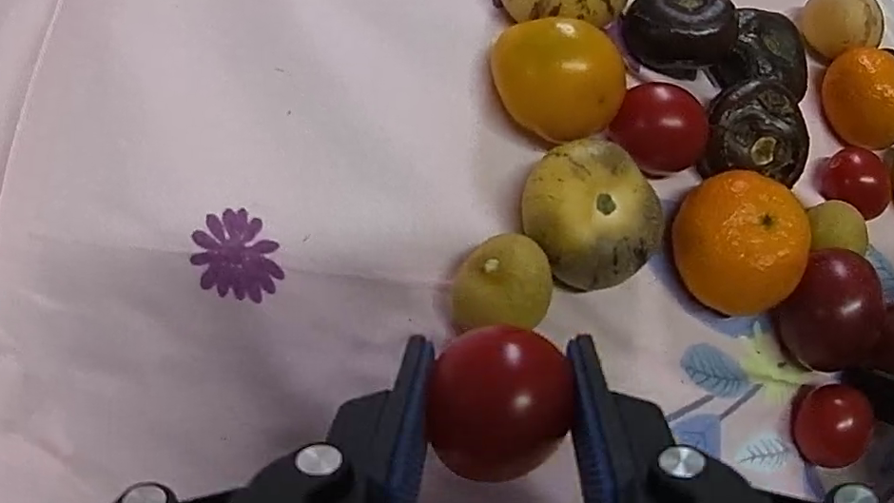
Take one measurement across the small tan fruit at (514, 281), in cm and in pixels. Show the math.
Real size ≈ 2.7 cm
Endpoints: (448, 286), (552, 279)
Apparent size = √((552 - 448)² + (286 - 279)²) = 104 px
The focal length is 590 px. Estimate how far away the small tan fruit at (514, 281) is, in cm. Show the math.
Depth = focal length × real size / apparent size = 590 × 2.7 / 104 = 15.3 cm
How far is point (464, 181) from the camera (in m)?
0.17
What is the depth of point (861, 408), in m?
0.16
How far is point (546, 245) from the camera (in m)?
0.16
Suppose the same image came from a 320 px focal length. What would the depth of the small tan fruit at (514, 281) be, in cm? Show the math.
Depth = focal length × real size / apparent size = 320 × 2.7 / 104 = 8.3 cm
